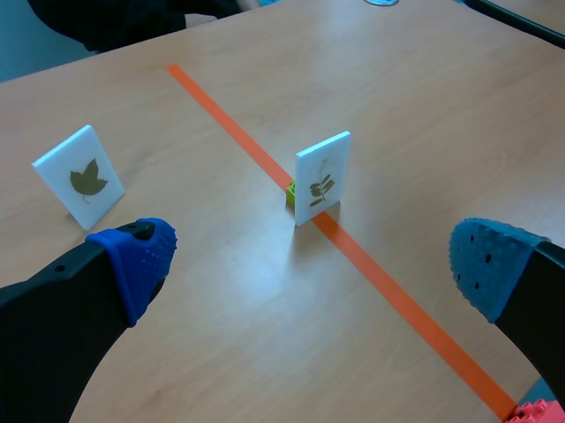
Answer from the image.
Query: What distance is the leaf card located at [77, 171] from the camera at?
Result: 32.5 cm
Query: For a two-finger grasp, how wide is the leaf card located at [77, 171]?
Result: 6.1 cm
